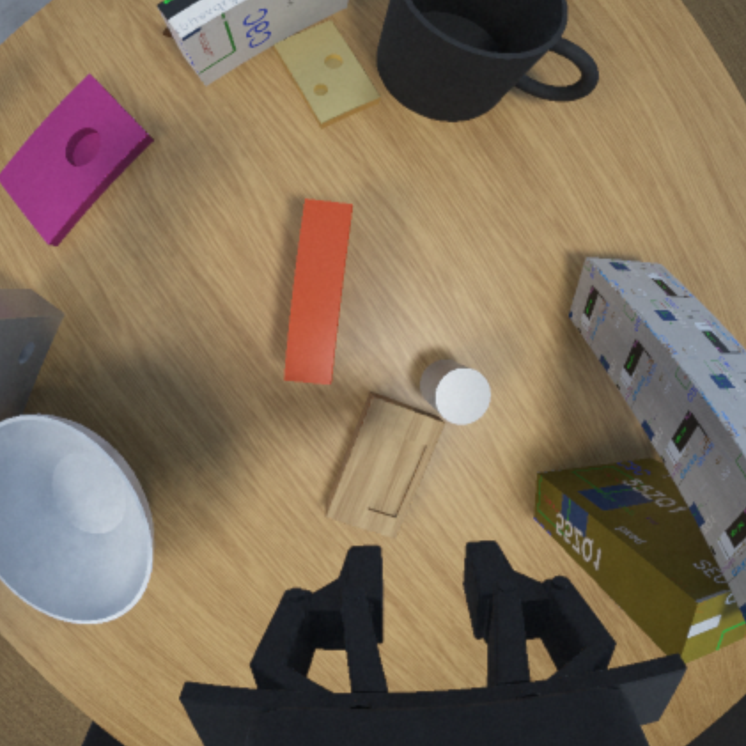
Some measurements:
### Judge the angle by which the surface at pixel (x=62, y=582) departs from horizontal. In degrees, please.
59°

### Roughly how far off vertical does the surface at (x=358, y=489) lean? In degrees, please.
90°

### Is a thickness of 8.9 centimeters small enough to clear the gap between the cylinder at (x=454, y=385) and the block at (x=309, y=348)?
No

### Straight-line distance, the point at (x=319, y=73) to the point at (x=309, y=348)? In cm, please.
16.2 centimeters

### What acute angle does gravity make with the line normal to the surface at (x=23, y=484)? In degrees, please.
49°

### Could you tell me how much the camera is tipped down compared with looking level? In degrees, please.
80°

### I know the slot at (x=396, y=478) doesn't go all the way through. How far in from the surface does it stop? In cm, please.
0.4 centimeters

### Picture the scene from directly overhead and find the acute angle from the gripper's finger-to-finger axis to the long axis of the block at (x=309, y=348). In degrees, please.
82°

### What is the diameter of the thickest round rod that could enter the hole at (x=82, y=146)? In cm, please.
2.5 centimeters

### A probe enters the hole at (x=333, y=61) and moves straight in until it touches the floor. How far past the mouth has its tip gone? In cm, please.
0.6 centimeters

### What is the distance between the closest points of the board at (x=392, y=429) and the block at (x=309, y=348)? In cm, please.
2.6 centimeters

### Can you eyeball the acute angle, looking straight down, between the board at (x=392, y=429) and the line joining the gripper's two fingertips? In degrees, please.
67°

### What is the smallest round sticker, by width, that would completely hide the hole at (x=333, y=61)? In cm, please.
1.1 centimeters

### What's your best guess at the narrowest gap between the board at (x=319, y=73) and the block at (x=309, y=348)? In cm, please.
5.4 centimeters

